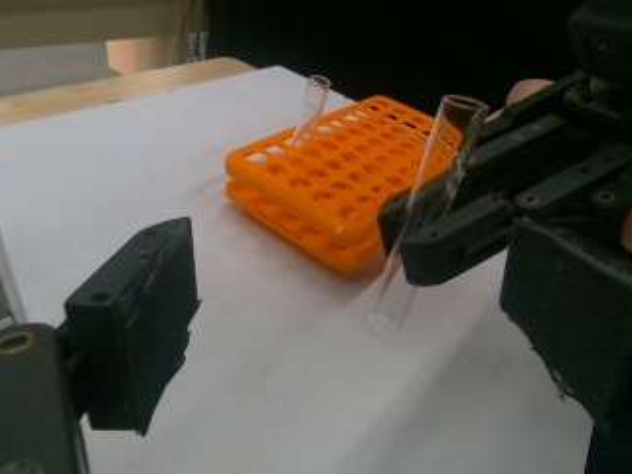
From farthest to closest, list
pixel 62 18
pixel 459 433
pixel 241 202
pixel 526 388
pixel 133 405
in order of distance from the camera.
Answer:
pixel 62 18 → pixel 241 202 → pixel 526 388 → pixel 459 433 → pixel 133 405

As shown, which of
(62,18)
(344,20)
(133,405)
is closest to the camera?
(133,405)

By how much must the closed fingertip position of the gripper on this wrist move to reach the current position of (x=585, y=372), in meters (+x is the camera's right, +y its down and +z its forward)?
(0.041, 0.022, -0.035)

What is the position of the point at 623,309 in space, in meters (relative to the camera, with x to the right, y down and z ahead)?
(0.049, 0.012, 0.070)

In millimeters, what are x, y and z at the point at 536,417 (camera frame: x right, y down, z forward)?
(130, 106, 254)

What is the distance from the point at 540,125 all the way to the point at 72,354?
18.3 centimetres

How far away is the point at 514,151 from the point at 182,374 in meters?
0.20

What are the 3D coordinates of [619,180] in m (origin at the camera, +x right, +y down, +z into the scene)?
(0.104, -0.019, 0.148)

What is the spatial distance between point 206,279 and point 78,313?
223 mm

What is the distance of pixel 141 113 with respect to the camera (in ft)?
1.45

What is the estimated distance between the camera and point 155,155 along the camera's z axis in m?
0.39

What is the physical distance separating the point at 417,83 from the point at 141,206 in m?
0.96

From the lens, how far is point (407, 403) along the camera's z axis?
245mm

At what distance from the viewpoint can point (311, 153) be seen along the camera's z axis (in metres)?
0.35

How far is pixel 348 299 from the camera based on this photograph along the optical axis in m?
0.30

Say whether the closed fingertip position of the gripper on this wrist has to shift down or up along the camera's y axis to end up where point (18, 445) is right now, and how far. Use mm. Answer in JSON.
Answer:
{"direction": "down", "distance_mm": 22}

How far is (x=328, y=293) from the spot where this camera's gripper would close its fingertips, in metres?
0.19

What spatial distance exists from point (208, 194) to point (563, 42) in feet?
2.84

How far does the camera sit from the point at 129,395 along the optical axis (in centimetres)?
7.2

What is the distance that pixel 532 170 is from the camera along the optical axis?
0.18 m

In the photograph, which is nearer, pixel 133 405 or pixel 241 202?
pixel 133 405

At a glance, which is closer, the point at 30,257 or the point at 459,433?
the point at 459,433

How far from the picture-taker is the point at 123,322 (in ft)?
0.23

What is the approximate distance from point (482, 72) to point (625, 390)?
1063 mm

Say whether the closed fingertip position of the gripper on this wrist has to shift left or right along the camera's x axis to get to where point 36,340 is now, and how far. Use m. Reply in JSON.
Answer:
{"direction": "left", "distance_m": 0.051}

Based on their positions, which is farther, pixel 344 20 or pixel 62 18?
pixel 62 18

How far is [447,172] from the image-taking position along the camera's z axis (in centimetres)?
14.7
